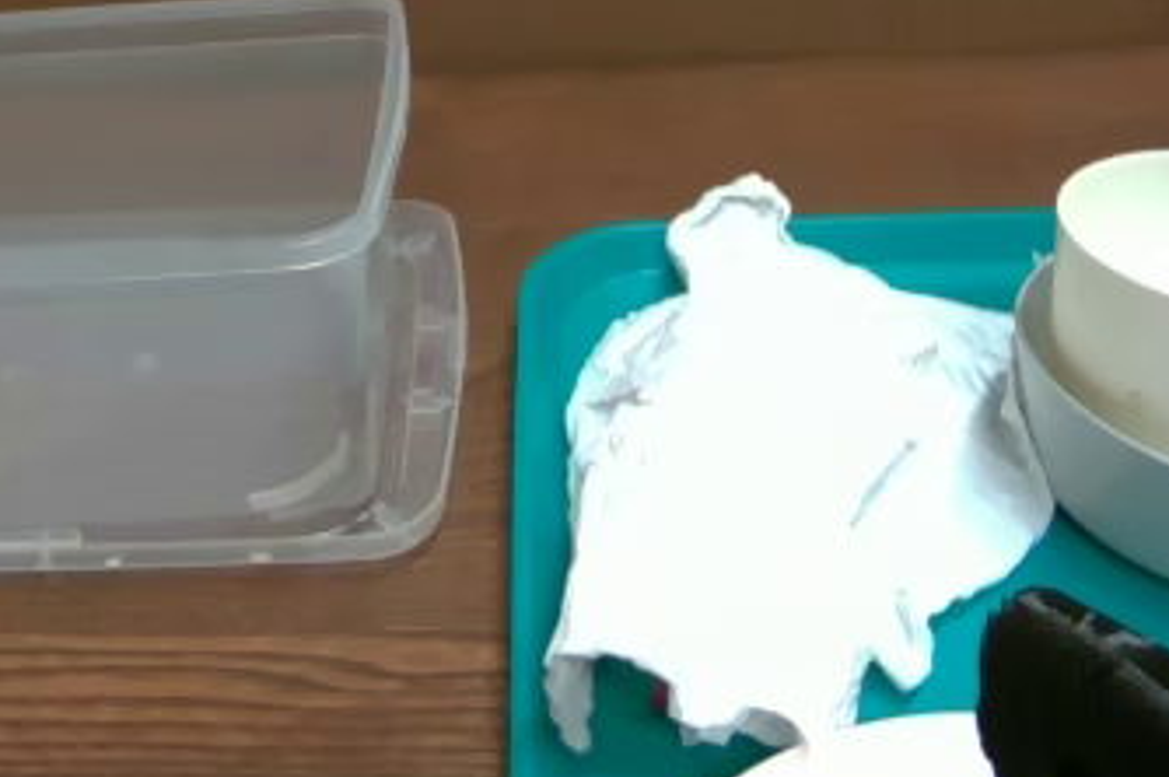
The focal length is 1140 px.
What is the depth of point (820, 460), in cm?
31.4
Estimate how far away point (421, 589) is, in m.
0.31
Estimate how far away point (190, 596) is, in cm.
31.8
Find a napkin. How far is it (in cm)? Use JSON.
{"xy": [810, 488], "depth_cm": 30.3}
